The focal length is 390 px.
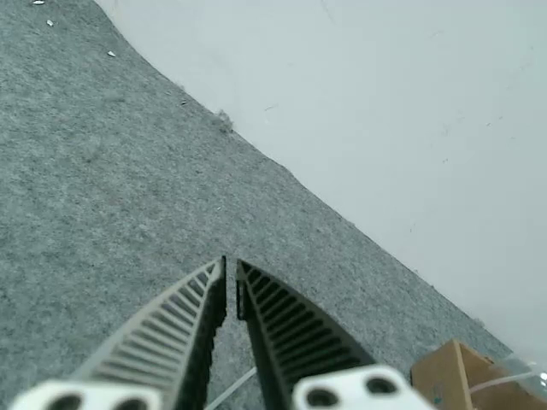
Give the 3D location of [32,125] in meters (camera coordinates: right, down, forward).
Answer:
(-0.166, -0.058, 0.269)

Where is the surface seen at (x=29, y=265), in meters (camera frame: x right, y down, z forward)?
(-0.125, 0.029, 0.200)

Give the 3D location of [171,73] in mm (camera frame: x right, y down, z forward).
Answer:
(-125, -169, 483)

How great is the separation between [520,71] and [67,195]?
40.4 centimetres

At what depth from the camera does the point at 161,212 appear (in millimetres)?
279

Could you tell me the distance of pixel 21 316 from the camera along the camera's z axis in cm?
18.1

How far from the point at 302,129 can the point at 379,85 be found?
100 millimetres

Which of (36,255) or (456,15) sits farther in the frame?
(456,15)

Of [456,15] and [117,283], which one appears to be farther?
[456,15]

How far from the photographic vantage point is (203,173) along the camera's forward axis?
1.099 ft

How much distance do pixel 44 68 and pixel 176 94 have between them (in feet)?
0.407

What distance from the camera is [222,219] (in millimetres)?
307

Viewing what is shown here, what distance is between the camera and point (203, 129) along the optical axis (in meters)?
0.388

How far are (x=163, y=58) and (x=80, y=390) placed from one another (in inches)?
18.63

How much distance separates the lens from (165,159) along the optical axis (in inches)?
12.66

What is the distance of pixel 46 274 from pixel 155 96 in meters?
0.231

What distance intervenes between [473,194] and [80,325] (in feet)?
1.330

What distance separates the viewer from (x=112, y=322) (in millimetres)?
203

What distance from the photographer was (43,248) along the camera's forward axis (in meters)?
0.210

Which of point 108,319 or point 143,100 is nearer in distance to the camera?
point 108,319

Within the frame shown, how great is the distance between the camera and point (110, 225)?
24.8 cm
